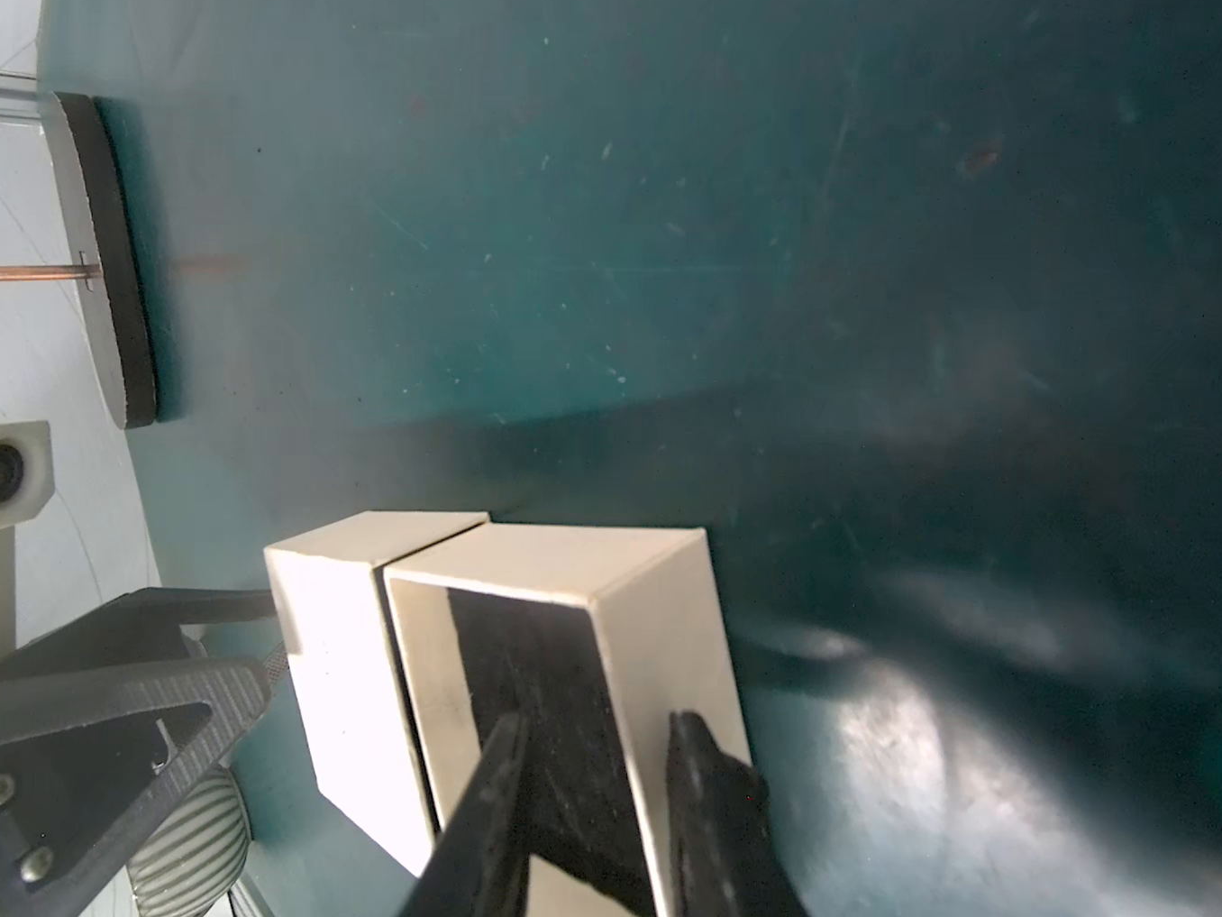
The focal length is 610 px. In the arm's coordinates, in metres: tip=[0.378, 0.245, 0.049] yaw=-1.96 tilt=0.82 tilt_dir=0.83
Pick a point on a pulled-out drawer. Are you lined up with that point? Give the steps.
Pulled-out drawer: at (679, 628)
Going straight down, the gripper lands at: (629, 719)
Gap right in the image: about 0.000 m
Gap up in the image: about 0.011 m
Image right, in the arm's axes = (cos(yaw), sin(yaw)) = (cos(-1.96), sin(-1.96)) = (-0.379, -0.925)
Image up, in the arm's axes = (-sin(yaw), cos(yaw)) = (0.925, -0.379)
Move = gap right * image right + gap up * image up = 0.000 * (-0.379, -0.925) + 0.011 * (0.925, -0.379) = (0.010, -0.004) m
Target = tip + move = (0.378, 0.245) + (0.010, -0.004) = (0.388, 0.241) m
Length of the move = sqrt(0.010^2 + (-0.004)^2) = 0.011 m
Lined up (within 0.02 m)? 0.011 < 0.02, so yes
